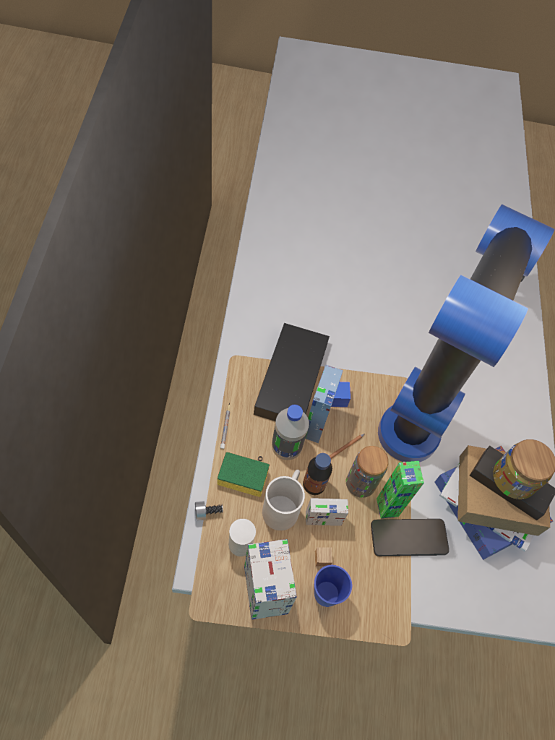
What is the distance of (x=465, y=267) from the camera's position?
1763mm

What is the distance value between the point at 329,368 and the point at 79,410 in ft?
1.612

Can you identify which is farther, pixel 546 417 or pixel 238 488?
pixel 546 417

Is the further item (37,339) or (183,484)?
(183,484)

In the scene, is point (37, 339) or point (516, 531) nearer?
point (37, 339)

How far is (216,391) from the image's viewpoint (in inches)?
59.85

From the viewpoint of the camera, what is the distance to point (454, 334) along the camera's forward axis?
1.025 metres

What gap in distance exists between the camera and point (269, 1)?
3.056m

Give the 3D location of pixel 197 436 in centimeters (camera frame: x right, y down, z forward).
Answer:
(-27.7, 23.0, 236.1)

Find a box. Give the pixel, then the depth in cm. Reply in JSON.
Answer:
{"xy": [327, 512], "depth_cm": 131.6}

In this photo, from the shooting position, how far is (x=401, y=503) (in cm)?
132.8

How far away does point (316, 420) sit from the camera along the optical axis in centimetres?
139.1

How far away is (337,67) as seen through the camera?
2129 millimetres

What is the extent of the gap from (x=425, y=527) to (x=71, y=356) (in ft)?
2.548

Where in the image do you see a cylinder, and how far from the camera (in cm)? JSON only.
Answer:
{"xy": [241, 536], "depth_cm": 127.5}

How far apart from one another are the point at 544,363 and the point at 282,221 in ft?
2.459

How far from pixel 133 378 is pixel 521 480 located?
983 millimetres

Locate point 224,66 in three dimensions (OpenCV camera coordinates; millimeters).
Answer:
(-263, -1506, 3369)

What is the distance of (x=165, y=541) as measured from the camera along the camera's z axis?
7.115 ft
